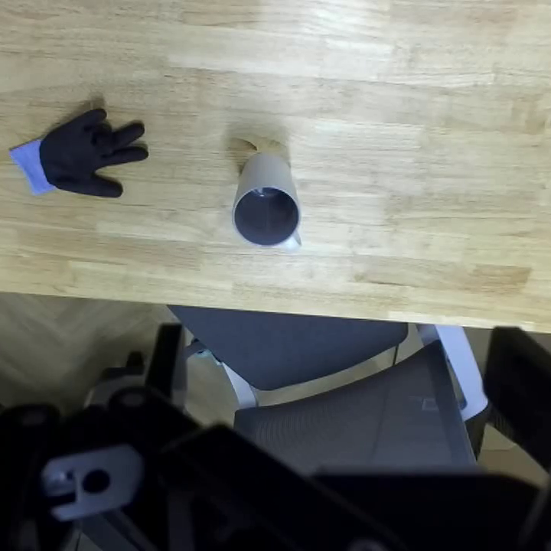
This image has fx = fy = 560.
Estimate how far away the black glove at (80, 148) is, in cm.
76.0
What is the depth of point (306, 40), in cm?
69.1
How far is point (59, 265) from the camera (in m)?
0.892
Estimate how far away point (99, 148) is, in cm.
76.0
